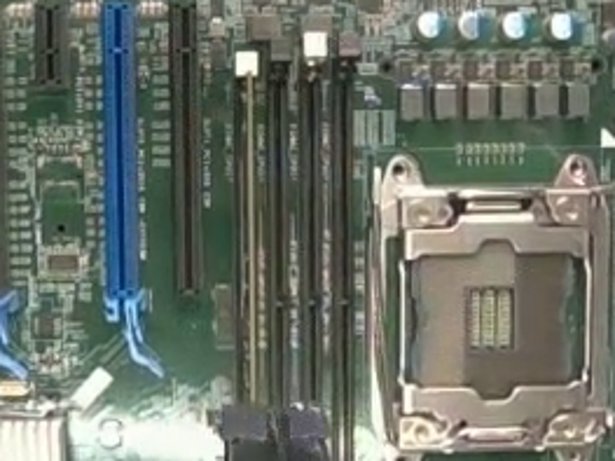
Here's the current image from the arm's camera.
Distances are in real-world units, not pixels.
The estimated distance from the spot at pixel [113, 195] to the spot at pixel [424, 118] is 101 millimeters.
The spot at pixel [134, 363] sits 298 millimeters from the camera.
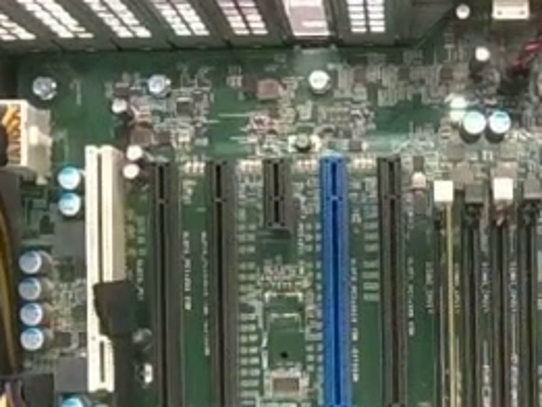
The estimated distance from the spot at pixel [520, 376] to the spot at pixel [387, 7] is 137 millimeters.
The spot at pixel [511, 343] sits 285 millimeters from the camera.
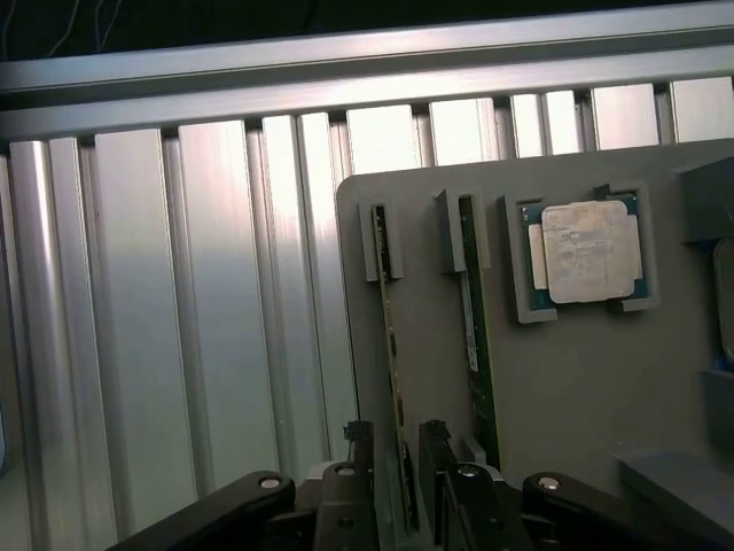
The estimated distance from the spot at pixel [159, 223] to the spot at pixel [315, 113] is 91 millimeters.
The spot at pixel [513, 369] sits 206 millimeters from the camera.
